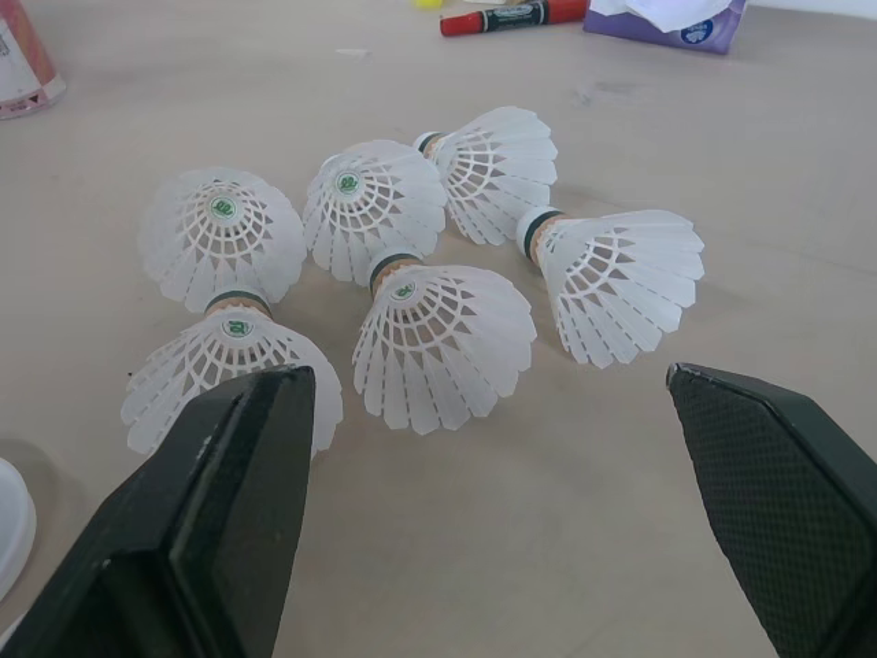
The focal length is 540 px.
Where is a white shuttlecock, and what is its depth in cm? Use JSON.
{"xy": [495, 163], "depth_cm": 25.2}
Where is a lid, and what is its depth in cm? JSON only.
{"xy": [25, 527], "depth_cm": 15.7}
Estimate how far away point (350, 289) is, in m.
0.240
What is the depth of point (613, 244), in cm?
20.5
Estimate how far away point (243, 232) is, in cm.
21.2
